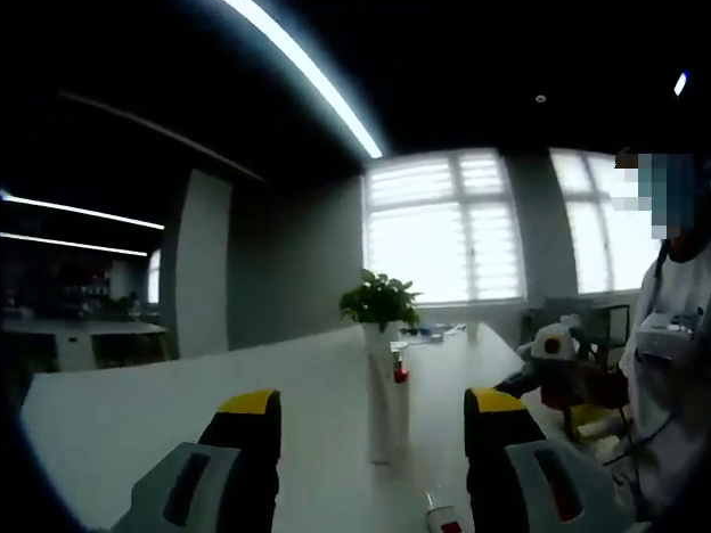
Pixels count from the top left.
Depth-wise, which is further back, the tall white tube at (x=382, y=400) or the potted plant at (x=379, y=301)?
Answer:
The potted plant is deeper.
Would the point at (x=250, y=234) be more than 4.4 metres from the camera in this shot? Write 1 for yes and 0 for no.
Answer:
0
Which lies at a shorter distance from the camera: the point at (x=242, y=408) or the point at (x=489, y=264)?
Answer:
It looks like the point at (x=242, y=408) is nearer.
For the log: distance between the point at (x=307, y=130) and the tall white tube at (x=382, y=400)? A rough figure will do.
Answer:
Just about 2.7 metres.
Say which is more distant from the camera: the point at (x=537, y=298) or the point at (x=307, y=130).
Answer:
The point at (x=307, y=130) is further.
Estimate the true distance between the potted plant at (x=379, y=301) and the point at (x=250, y=234). A rough figure will do.
Answer:
Looks like 2.9 metres.
